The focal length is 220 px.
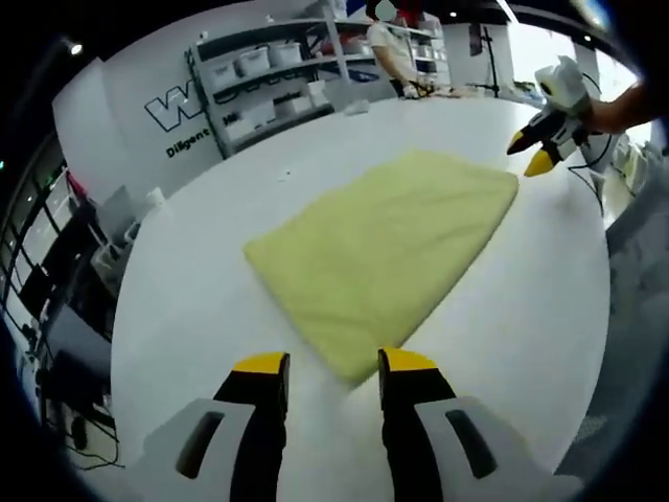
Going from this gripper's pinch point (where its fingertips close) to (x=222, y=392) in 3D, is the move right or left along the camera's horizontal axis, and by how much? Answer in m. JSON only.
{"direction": "left", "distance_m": 0.041}

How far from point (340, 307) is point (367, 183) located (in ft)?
0.702

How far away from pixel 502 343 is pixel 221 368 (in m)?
0.237

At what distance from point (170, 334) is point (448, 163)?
0.481m

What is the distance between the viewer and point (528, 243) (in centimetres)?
17.9

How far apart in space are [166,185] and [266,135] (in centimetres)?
128.5

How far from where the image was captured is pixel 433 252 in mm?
205

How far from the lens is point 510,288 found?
0.502 ft

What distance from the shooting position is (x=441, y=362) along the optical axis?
13.1 centimetres

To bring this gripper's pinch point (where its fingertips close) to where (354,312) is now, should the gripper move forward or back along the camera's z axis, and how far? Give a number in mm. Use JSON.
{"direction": "forward", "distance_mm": 54}

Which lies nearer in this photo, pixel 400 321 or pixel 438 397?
pixel 438 397

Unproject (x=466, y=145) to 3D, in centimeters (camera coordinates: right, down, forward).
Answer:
(28.4, -23.1, 39.5)

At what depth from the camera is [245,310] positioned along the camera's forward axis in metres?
0.207

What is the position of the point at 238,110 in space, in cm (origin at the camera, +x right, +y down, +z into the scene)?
(-114.5, -159.7, 199.0)

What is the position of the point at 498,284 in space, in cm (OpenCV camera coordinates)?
(14.3, 3.1, 16.0)

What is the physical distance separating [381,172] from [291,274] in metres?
0.231

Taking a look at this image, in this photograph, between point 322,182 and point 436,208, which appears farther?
point 322,182

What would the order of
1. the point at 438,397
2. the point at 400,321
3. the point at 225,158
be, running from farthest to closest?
1. the point at 225,158
2. the point at 400,321
3. the point at 438,397

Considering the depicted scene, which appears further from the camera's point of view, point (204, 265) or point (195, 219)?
point (195, 219)

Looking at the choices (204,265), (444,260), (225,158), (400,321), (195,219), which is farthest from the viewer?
(225,158)

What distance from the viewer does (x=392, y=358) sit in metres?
0.094

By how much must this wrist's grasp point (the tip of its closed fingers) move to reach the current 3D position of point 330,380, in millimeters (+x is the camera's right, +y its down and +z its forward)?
(-3, 44, 18)

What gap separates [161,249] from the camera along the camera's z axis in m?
0.367

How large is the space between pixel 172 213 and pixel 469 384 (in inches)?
28.94

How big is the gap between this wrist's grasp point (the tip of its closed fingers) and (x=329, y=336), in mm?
44

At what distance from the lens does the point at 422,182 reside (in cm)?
29.7

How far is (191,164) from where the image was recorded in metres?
1.934
